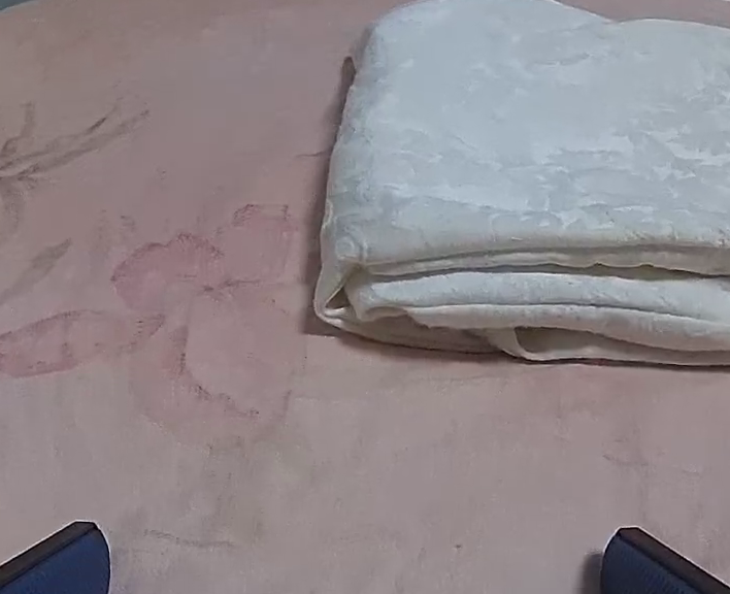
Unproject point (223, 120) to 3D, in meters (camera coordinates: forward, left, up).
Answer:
(0.309, 0.059, 0.074)

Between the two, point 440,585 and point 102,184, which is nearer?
point 440,585

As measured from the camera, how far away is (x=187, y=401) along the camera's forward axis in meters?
0.173

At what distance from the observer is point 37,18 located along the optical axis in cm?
46.8

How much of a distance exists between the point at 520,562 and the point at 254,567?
0.051 meters

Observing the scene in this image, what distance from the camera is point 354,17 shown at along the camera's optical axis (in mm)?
451

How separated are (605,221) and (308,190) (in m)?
0.113

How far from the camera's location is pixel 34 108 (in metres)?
0.324

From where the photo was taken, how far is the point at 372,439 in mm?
166

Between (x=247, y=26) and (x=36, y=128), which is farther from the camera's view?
(x=247, y=26)

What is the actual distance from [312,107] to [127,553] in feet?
0.745

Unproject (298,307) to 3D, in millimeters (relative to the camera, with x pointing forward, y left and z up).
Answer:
(204, 18, -3)

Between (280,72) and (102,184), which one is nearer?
(102,184)

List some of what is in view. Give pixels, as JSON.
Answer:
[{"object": "pants", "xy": [682, 192]}]

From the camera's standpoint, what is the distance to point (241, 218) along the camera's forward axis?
24.4cm

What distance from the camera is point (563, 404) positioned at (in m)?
0.176

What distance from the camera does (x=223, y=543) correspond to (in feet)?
0.462

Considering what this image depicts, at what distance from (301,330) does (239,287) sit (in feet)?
0.088
